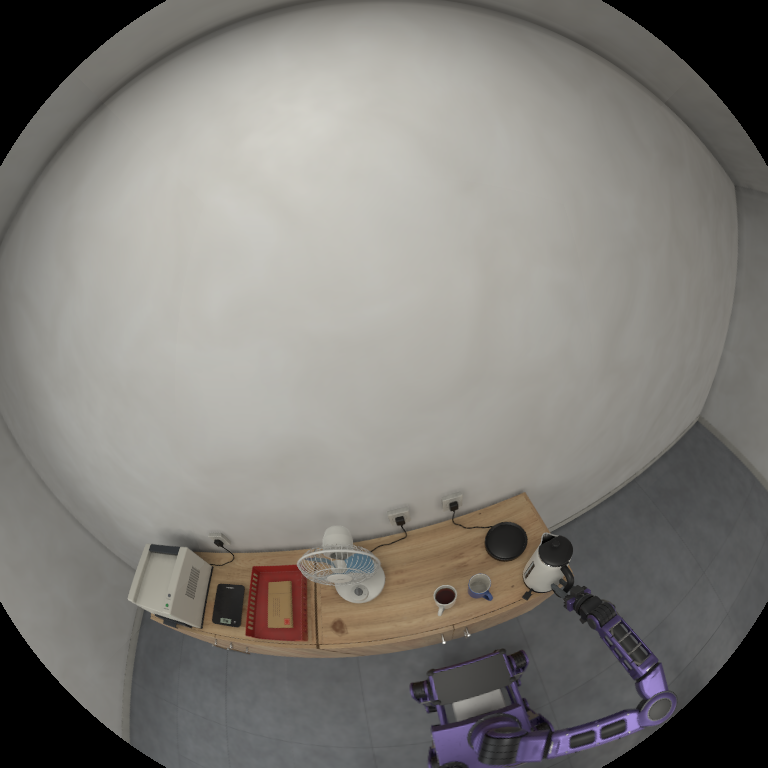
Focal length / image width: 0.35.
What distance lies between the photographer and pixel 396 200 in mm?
474

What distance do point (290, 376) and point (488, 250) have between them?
0.578 meters

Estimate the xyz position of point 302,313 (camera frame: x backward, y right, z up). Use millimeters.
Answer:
(-567, -184, 159)

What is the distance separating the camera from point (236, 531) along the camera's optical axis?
937mm

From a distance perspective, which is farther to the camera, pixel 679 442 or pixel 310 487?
pixel 679 442

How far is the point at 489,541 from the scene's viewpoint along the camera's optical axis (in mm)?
889

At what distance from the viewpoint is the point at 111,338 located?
1.570ft

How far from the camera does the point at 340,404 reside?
0.695m

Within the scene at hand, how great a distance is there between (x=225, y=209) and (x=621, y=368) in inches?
57.21

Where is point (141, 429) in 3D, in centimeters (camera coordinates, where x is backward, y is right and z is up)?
(-63.3, -83.0, -15.6)

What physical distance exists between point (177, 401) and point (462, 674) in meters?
1.426

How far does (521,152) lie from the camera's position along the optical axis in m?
0.423

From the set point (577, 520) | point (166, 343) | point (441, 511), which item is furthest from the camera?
point (577, 520)

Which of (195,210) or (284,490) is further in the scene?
(284,490)

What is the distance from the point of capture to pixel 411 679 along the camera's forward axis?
83.4 cm

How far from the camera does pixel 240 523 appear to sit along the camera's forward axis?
90.8 cm

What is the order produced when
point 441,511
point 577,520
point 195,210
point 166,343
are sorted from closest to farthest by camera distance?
point 195,210 → point 166,343 → point 441,511 → point 577,520

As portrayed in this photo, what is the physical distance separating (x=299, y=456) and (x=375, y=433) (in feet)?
0.807

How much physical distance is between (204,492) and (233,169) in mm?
1041

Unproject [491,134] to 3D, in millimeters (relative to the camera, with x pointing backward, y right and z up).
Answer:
(-399, 258, 599)

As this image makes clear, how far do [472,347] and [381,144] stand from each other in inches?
21.54

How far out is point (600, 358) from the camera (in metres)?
0.767

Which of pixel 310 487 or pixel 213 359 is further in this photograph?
pixel 310 487
